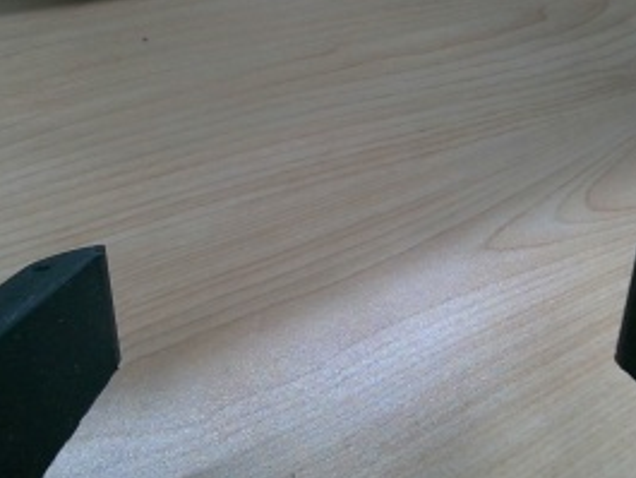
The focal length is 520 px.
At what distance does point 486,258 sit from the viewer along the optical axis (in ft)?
0.755

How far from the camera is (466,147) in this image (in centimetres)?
28.6

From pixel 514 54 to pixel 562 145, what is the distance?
10.5 centimetres

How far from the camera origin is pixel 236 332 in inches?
7.70

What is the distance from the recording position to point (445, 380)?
0.616 ft

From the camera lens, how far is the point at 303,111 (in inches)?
11.71

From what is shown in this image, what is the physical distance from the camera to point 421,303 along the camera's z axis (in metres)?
0.211

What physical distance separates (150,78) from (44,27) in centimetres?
10.0

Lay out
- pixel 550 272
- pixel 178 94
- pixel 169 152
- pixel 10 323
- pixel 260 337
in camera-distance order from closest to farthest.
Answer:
1. pixel 10 323
2. pixel 260 337
3. pixel 550 272
4. pixel 169 152
5. pixel 178 94

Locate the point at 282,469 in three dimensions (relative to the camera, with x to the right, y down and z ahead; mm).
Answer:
(-11, 72, 163)

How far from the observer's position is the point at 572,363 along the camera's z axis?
196 millimetres

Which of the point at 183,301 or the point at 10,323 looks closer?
the point at 10,323

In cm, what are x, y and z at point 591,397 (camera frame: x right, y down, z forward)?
(9.8, 5.7, 18.8)

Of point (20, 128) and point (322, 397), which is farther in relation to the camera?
point (20, 128)

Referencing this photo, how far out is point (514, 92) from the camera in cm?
32.9

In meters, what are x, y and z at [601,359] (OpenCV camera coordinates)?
(0.108, 0.046, 0.199)

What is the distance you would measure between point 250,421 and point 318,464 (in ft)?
0.085

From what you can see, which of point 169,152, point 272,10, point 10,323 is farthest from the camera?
point 272,10

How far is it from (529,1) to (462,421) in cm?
38.7

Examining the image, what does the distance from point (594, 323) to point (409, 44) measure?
233mm

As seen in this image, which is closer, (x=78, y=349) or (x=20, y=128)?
(x=78, y=349)

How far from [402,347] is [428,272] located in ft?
0.130

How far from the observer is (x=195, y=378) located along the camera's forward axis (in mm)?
182
